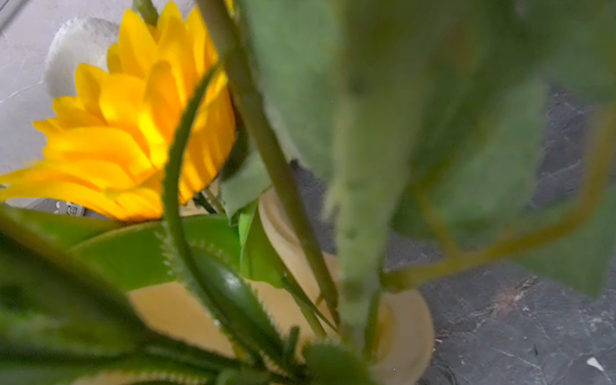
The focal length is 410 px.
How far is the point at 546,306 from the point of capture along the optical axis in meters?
0.280

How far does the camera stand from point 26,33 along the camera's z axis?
517mm

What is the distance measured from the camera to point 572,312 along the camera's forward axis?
27.2 centimetres

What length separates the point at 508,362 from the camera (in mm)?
276

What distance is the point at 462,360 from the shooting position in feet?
0.948

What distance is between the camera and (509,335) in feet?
0.927

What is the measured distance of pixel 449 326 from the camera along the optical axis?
30.2 centimetres

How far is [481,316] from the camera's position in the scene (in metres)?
0.295
